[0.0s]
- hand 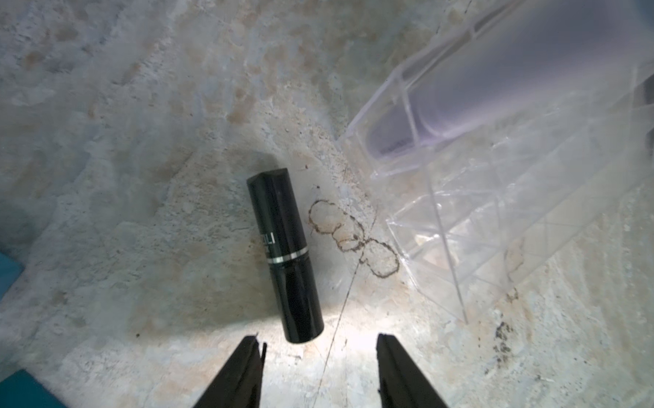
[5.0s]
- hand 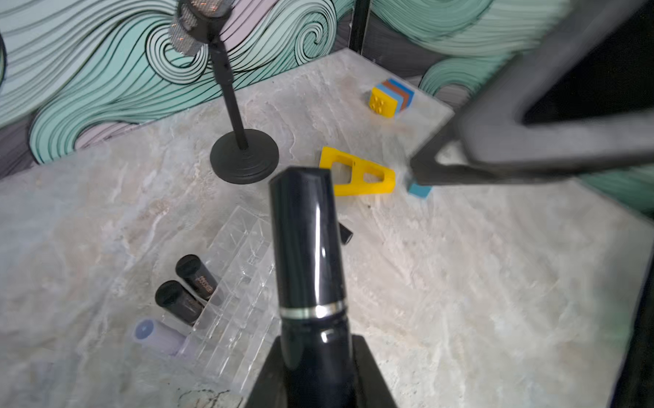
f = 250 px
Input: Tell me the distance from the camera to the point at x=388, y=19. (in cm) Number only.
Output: 63.0
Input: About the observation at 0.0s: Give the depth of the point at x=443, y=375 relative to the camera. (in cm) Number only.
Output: 14.9
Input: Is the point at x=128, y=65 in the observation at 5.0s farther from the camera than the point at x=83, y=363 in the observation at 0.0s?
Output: Yes
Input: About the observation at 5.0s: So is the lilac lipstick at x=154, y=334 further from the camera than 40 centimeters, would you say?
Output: No
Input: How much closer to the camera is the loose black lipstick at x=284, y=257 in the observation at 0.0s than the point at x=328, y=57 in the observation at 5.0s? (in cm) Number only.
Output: 53.1
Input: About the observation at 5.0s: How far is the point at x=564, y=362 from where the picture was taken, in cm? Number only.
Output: 28.5
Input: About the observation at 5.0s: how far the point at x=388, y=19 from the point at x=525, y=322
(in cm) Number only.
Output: 66.0
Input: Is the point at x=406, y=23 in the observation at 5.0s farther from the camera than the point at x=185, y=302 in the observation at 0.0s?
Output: Yes
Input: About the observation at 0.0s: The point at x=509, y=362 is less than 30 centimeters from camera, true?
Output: Yes
